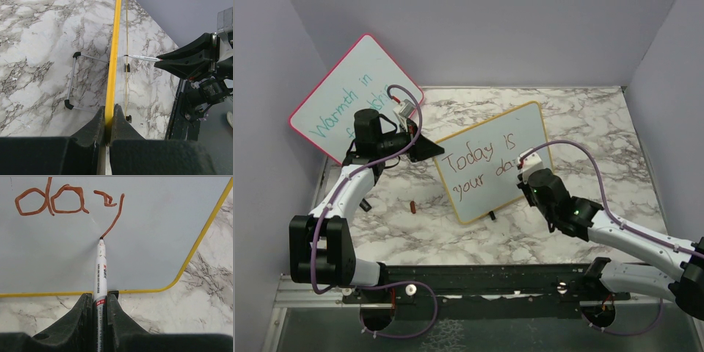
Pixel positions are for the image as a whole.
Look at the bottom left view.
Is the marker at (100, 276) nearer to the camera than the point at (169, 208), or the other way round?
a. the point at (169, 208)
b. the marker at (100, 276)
b.
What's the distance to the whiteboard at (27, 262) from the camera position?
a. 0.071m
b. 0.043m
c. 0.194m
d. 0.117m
c.
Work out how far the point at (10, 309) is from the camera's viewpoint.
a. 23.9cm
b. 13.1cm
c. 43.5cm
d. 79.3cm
a.
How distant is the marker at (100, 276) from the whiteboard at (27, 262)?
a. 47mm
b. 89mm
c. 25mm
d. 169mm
b.
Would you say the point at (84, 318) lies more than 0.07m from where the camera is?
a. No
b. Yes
b.
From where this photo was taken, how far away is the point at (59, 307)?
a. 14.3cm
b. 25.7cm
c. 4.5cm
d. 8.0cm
b.
